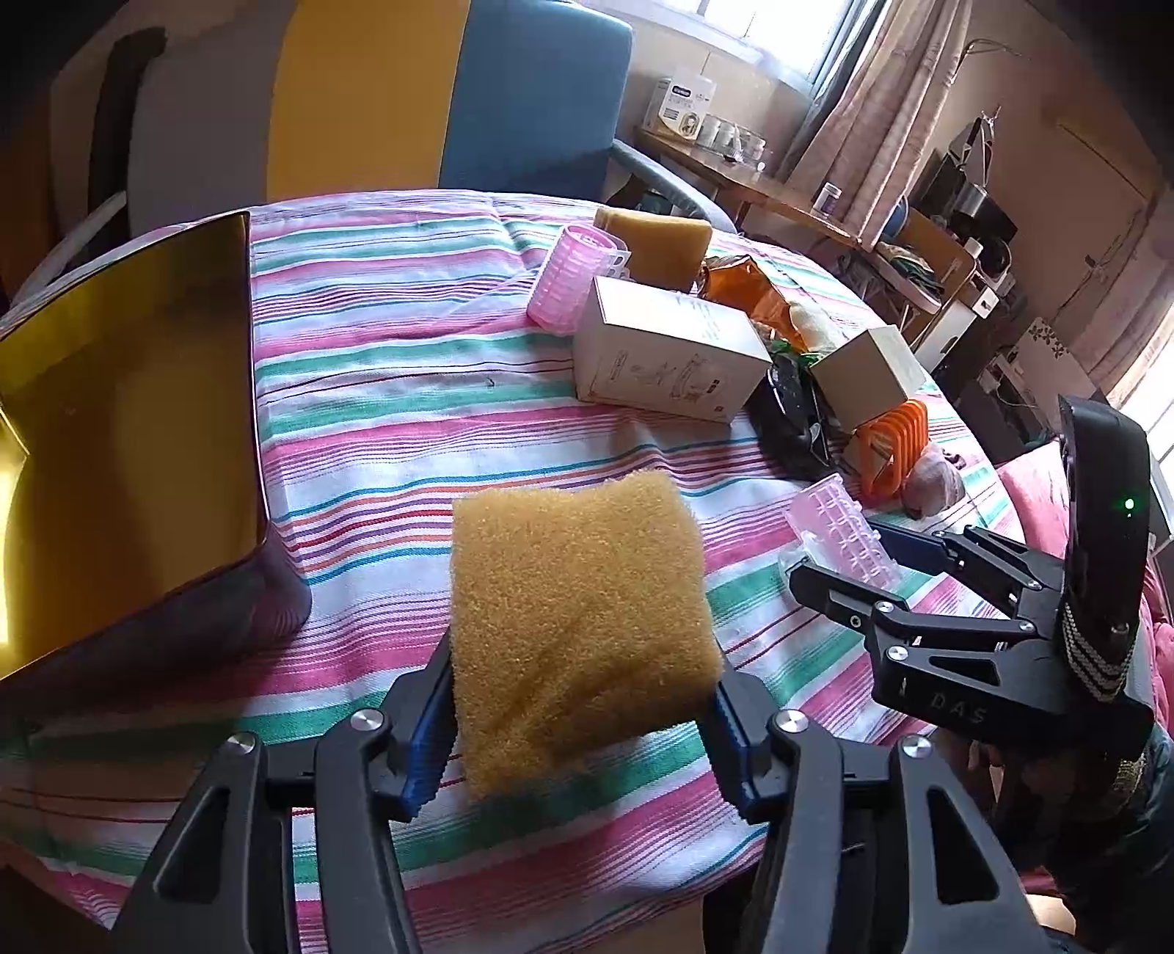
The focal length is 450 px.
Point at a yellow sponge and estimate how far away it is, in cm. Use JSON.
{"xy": [579, 624], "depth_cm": 9.1}
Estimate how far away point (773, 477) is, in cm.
23.5
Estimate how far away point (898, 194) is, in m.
0.963
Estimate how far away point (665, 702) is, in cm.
8.9
